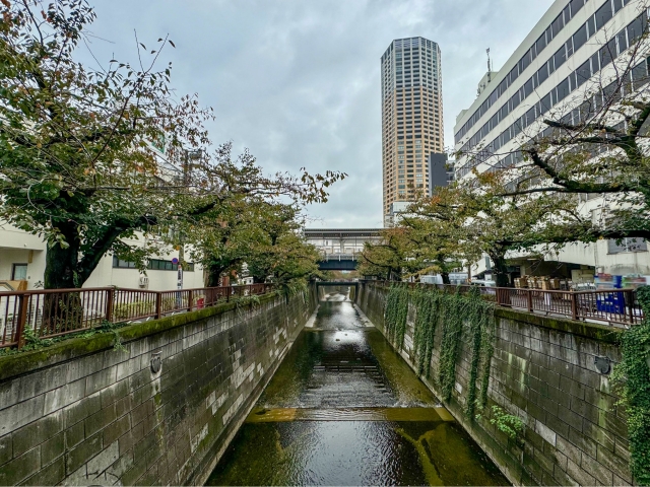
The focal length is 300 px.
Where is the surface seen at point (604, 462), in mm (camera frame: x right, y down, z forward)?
(5390, 4216, 5746)

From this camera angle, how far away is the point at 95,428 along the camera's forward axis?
16.9 feet

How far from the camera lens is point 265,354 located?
17625 millimetres

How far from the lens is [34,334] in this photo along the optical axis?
4438 millimetres

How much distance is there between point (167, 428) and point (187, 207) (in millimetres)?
5475

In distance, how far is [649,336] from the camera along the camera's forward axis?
5.03 meters

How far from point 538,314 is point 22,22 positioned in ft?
41.1

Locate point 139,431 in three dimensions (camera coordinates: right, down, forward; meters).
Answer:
(-3.88, 3.94, 6.24)

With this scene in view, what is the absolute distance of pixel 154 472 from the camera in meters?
6.50

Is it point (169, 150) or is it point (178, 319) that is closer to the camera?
point (169, 150)

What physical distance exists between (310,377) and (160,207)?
1420 centimetres

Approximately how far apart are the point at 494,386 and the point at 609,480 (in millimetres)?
4406

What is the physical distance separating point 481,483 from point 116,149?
12559 mm

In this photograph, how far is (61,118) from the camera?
5262 millimetres

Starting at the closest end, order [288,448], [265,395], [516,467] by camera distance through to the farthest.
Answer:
[516,467] < [288,448] < [265,395]

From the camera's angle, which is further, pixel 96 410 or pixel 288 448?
pixel 288 448

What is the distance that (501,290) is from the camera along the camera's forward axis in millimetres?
10555

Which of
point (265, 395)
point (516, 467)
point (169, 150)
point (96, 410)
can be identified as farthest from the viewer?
point (265, 395)

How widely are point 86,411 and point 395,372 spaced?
16625 millimetres

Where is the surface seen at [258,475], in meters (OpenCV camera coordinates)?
(-1.96, 6.83, 8.78)

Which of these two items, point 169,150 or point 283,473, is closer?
point 169,150

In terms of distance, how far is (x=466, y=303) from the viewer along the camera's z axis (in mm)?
12422

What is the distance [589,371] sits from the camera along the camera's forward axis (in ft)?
20.9
